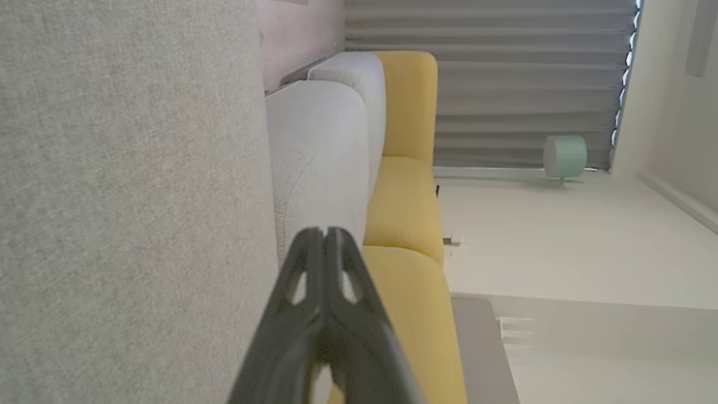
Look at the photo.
The estimated depth of the surface at (x=104, y=289) from the camera is 16 centimetres.
The image puts the surface at (x=707, y=246) at a depth of 252 centimetres.
The depth at the surface at (x=557, y=85) is 353 centimetres.
The distance of the surface at (x=433, y=189) from the surface at (x=30, y=337) is about 238 centimetres.
